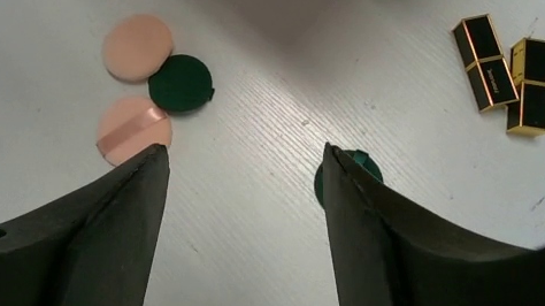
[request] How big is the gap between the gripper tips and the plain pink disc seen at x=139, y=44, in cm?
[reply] 25
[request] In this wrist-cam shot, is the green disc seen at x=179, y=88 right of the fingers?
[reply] nope
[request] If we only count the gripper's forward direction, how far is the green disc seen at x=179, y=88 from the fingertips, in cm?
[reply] 16
